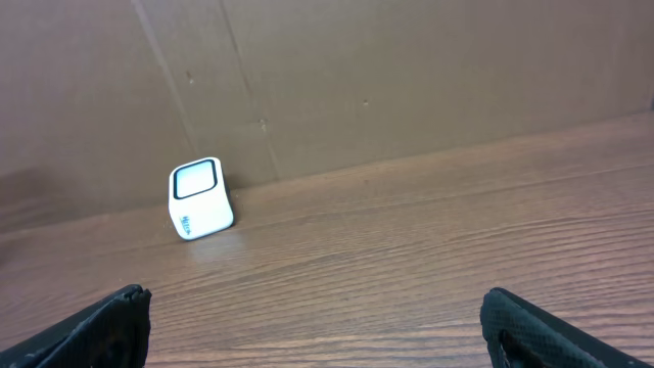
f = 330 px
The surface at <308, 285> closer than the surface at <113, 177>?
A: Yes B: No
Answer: A
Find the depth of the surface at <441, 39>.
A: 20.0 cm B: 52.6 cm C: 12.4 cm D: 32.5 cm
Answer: B
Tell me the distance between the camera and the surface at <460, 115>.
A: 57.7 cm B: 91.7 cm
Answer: A
